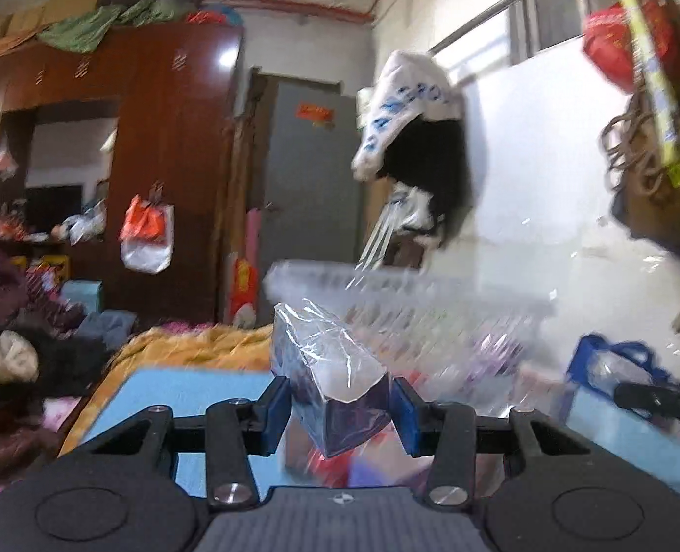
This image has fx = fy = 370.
How far does the spot at <497, 259> lie from the point of view of this shot?
[a] 1.22 m
[b] 0.72 m
[c] 2.05 m
[d] 3.45 m
[a]
How far is the spot at <140, 293> to the spot at <500, 84>?
[a] 2.36 m
[b] 1.42 m
[a]
What's the distance to the spot at <500, 84> from the camera position?
[a] 0.62 m
[b] 0.17 m
[c] 1.18 m
[d] 0.32 m
[c]
How much distance separates the camera from the spot at <180, 45>?
[a] 2.01 m
[b] 1.19 m
[c] 3.38 m
[d] 5.70 m
[a]
Guess how far the spot at <405, 58> is from the lens.
[a] 2.35 m
[b] 4.32 m
[c] 1.28 m
[d] 7.94 m
[c]
depth from camera for the spot at <140, 293>
[a] 8.36 m
[b] 4.28 m
[c] 1.12 m
[d] 2.19 m
[d]
Camera-to-spot at <431, 91> range?
[a] 1.39 m
[b] 0.89 m
[a]
